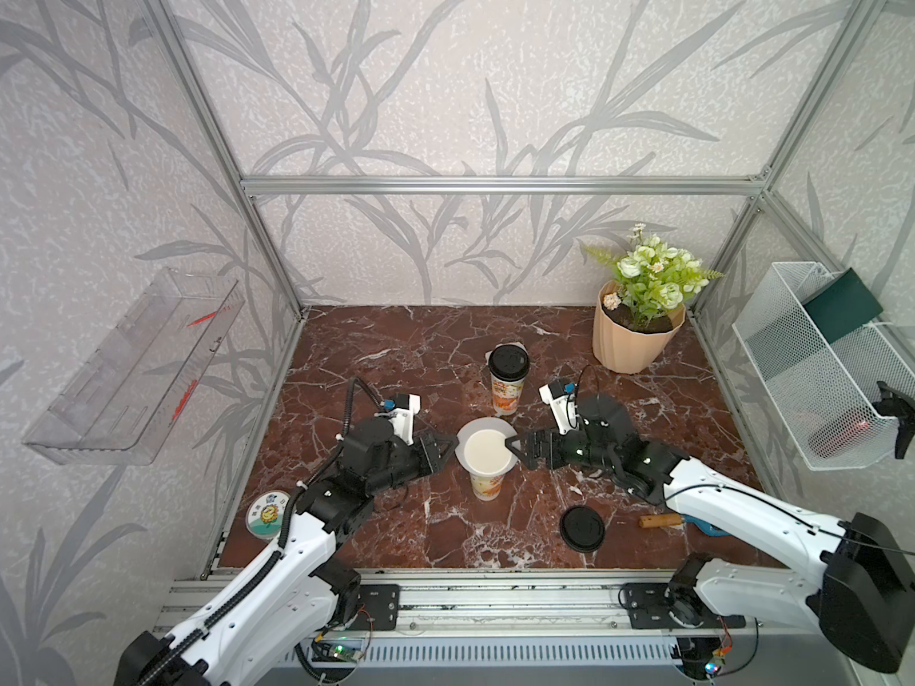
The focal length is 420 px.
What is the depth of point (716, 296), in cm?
118.9
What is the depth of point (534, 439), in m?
0.689
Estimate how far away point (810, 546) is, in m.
0.437
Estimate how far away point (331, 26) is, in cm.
74.9
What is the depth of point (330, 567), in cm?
67.2
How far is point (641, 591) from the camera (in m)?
0.763
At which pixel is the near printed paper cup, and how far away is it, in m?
(507, 394), 0.920 m
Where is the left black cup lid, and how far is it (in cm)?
(506, 362), 88.1 cm
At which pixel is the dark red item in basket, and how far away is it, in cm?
(849, 429), 62.8 cm
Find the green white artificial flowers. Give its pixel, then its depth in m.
(653, 277), 0.853 m
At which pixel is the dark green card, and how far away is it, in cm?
(837, 308), 74.0 cm
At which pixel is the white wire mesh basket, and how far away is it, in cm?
(838, 383), 64.5 cm
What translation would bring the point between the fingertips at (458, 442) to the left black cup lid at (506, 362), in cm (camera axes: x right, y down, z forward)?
9.5, -14.1, 11.2
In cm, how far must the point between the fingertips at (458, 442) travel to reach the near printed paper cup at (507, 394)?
19.4
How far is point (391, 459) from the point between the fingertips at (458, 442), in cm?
14.7
